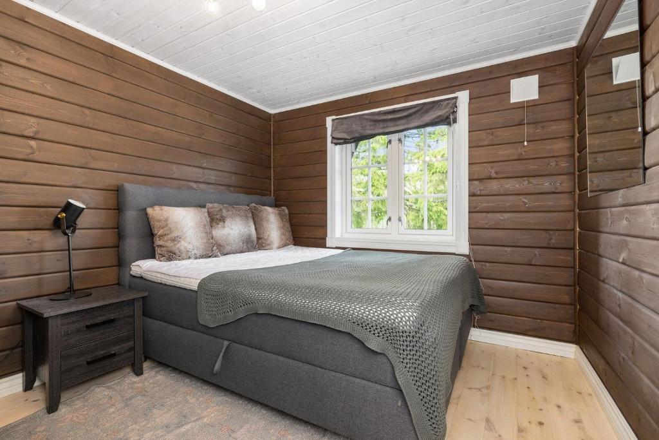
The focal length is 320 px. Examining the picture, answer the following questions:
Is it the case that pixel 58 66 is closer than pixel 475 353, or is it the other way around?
pixel 58 66

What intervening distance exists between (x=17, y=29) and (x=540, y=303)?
13.1ft

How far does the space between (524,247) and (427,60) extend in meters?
1.74

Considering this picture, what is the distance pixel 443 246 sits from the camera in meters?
2.91

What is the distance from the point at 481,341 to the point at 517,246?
34.1 inches

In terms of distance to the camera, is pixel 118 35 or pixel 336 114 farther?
pixel 336 114

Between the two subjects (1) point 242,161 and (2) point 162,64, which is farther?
(1) point 242,161

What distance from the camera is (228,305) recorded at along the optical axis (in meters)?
1.69

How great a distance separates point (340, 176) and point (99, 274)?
2347 millimetres

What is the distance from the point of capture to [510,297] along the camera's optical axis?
2.65 meters

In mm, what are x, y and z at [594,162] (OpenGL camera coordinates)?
(1581, 341, -1919)

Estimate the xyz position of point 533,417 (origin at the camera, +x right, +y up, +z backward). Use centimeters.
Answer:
(105, -102, -166)

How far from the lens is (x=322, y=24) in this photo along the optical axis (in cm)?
224

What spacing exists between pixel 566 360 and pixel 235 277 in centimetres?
246

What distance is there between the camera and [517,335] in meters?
2.62

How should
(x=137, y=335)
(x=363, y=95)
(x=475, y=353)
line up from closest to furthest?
(x=137, y=335) < (x=475, y=353) < (x=363, y=95)

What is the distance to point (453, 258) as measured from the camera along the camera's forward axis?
243cm

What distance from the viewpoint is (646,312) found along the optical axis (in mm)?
1290

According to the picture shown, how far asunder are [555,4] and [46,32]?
3.22 m

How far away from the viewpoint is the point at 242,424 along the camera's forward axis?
1564mm

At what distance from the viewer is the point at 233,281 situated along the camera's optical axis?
174cm

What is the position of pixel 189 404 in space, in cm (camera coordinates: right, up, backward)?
(-76, -99, -174)

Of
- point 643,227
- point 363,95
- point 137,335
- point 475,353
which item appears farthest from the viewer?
point 363,95
